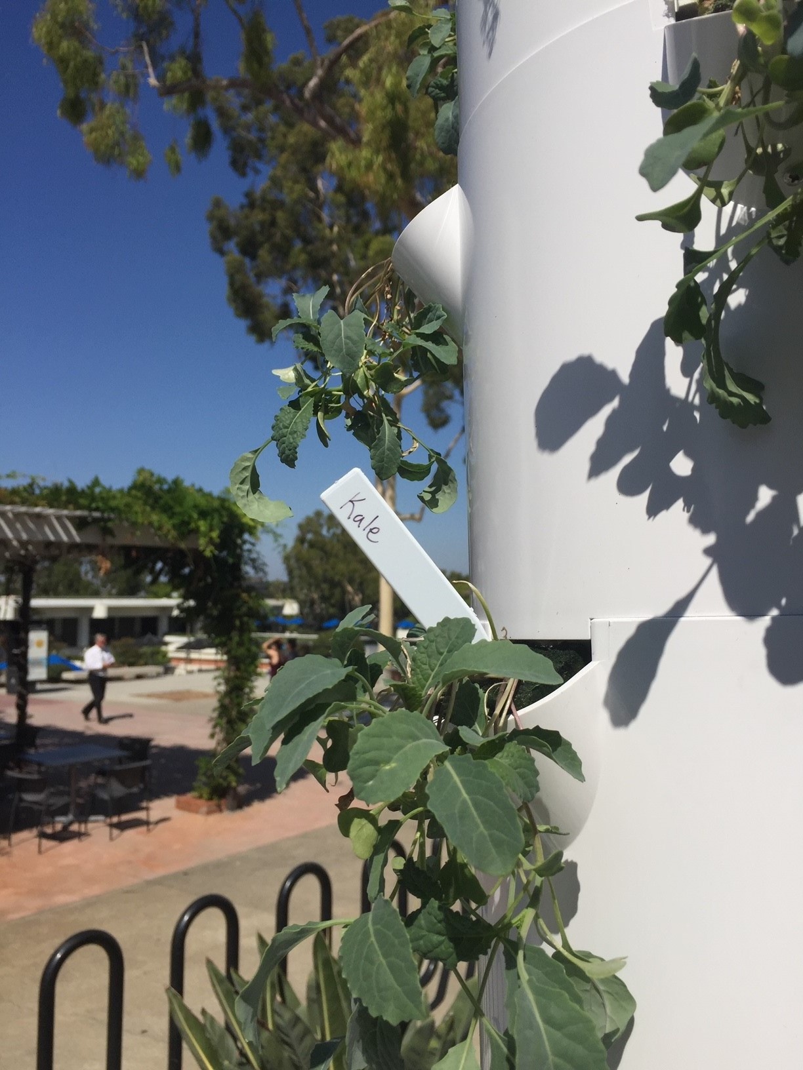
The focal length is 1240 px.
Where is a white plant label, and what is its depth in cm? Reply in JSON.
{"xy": [395, 552], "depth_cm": 62.0}
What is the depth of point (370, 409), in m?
0.646
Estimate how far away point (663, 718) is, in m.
0.599
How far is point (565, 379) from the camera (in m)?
0.612
